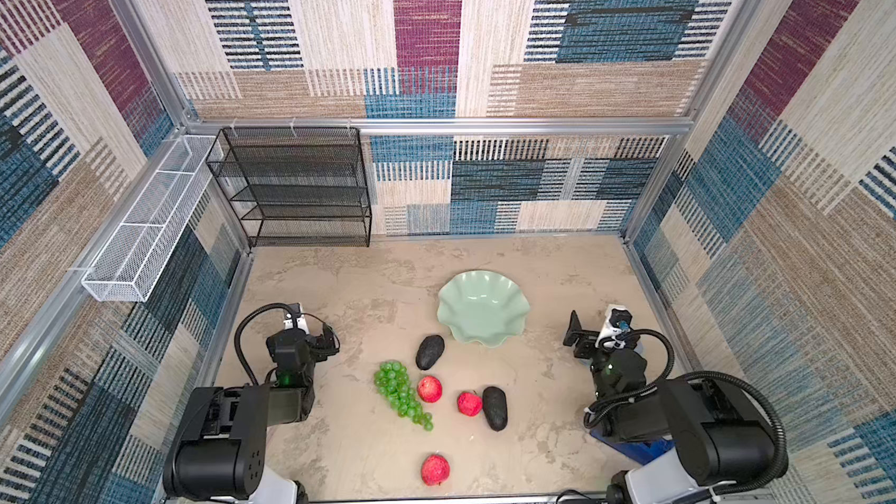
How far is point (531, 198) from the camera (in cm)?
118.3
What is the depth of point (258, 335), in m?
1.025
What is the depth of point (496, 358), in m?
0.968
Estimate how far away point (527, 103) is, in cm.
94.9
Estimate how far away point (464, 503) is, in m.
0.790
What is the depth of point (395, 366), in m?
0.915
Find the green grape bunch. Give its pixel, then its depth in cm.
(391, 379), 88.8 cm
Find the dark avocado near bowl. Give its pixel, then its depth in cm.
(430, 349), 93.3 cm
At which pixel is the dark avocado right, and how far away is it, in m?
(495, 408), 0.858 m
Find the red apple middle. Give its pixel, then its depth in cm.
(429, 388), 87.7 cm
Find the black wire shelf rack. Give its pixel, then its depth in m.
(290, 187), 1.128 m
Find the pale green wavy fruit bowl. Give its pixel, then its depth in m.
(481, 308), 1.037 m
